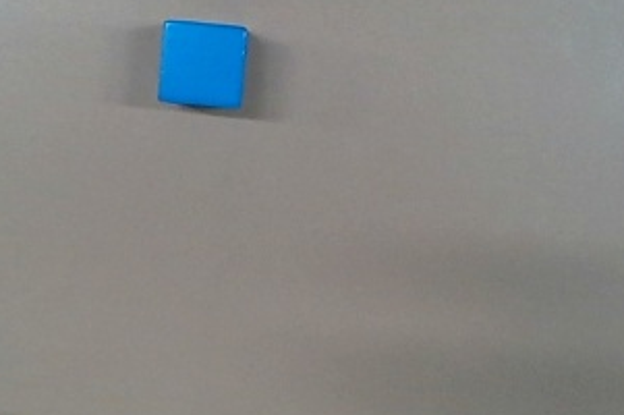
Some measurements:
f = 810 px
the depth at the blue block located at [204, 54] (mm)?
482 millimetres
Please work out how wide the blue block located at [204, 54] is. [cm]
5.0 centimetres
